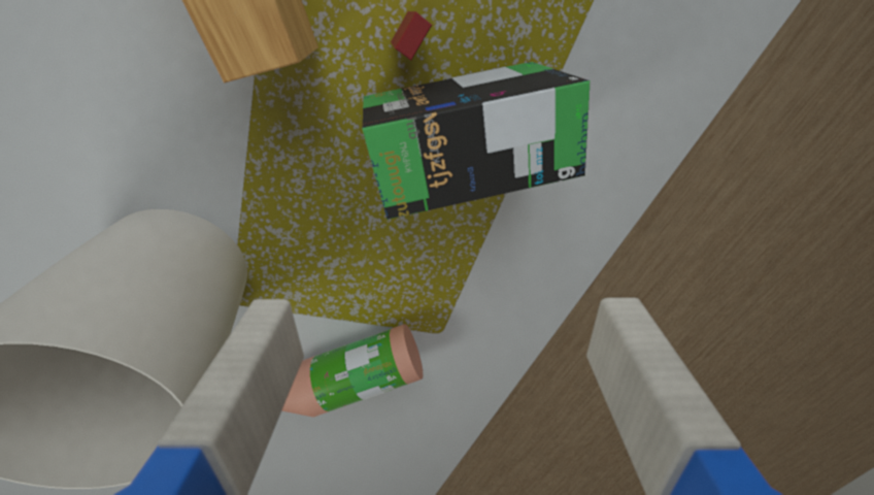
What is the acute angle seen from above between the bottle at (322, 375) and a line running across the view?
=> 18°.
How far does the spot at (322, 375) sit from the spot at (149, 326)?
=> 0.191 metres.
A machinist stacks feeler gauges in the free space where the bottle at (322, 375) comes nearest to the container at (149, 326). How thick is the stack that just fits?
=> 0.087 metres.
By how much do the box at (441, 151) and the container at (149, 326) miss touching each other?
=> 0.143 metres.
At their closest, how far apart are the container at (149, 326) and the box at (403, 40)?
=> 0.208 metres.
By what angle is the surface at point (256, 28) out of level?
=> 0°.
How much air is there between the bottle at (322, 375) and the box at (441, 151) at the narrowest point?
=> 0.166 metres.
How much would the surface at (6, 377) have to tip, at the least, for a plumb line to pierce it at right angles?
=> 88°.
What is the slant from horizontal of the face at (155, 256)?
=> 87°.
